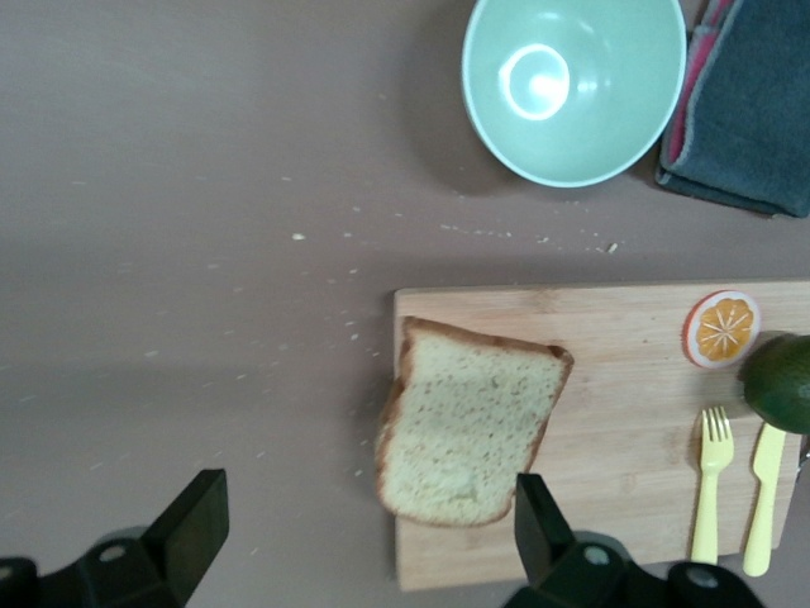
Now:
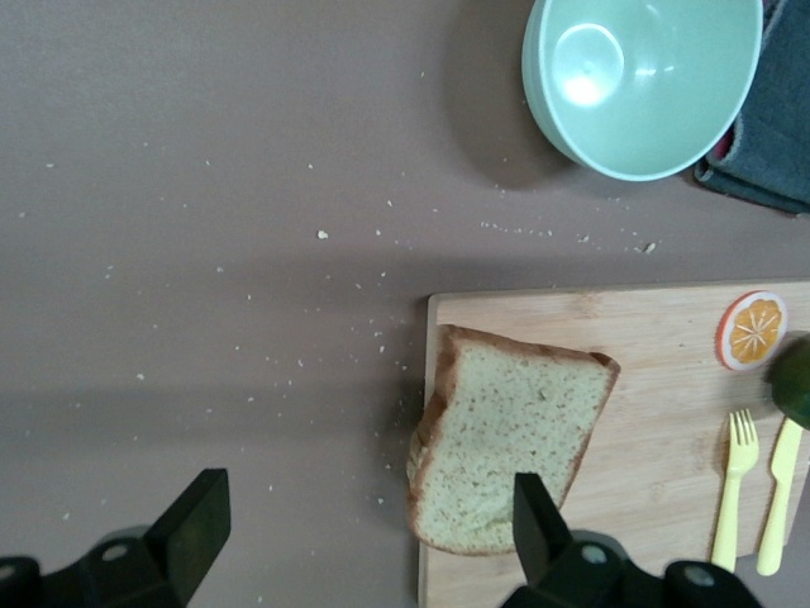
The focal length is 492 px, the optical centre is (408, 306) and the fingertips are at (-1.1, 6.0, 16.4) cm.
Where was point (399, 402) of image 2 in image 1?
[372, 384]
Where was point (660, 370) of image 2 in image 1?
[623, 364]
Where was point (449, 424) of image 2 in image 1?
[408, 404]
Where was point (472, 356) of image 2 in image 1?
[426, 344]
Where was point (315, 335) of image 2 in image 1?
[295, 323]
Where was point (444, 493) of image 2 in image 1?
[406, 467]
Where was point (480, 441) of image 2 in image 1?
[437, 421]
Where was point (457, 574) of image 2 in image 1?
[427, 544]
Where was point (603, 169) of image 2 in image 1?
[538, 179]
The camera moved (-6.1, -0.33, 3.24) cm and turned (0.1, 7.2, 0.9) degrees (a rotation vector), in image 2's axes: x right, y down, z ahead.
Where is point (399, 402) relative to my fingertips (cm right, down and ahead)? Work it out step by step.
In image 1: (372, 384)
Lens distortion: small
With the camera's turn undone = (372, 384) rotated by (-0.1, -7.2, -0.9) degrees = (310, 387)
Parallax in x = 310 - 399 = -89 px
Pixels from centre = 310 - 408 = -98 px
Depth = (focal length · move right - pixels from centre · move ahead) / parallax = (492 · (-6.1) - (-98) · 3.24) / (-89) = (-3001.2 - (-317.52)) / (-89) = -2683.68 / (-89) = 30.2 cm
Right of the camera = (x - centre x) · depth / focal length = (399 - 408) · 30.2 / 492 = -0.6 cm
Down from the camera = (y - centre y) · depth / focal length = (402 - 306) · 30.2 / 492 = 5.9 cm
Offset = (right, down, depth) - fingertips = (-0.6, 5.9, 30.2) - (-1.1, 6.0, 16.4) = (0.5, -0.1, 13.8) cm
Between the fingers? no
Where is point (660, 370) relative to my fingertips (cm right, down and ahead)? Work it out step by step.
In image 1: (623, 364)
Lens distortion: small
With the camera's turn undone = (623, 364) rotated by (-0.1, -7.2, -0.9) degrees = (554, 359)
Parallax in x = 554 - 660 = -106 px
Pixels from centre = 554 - 408 = 146 px
Depth = (focal length · move right - pixels from centre · move ahead) / parallax = (492 · (-6.1) - 146 · 3.24) / (-106) = (-3001.2 - 473.04) / (-106) = -3474.24 / (-106) = 32.8 cm
Right of the camera ≈ 17.0 cm
Down from the camera ≈ 4.3 cm
Offset = (right, down, depth) - fingertips = (17.0, 4.3, 32.8) - (-1.1, 6.0, 16.4) = (18.1, -1.7, 16.4) cm
Between the fingers? no
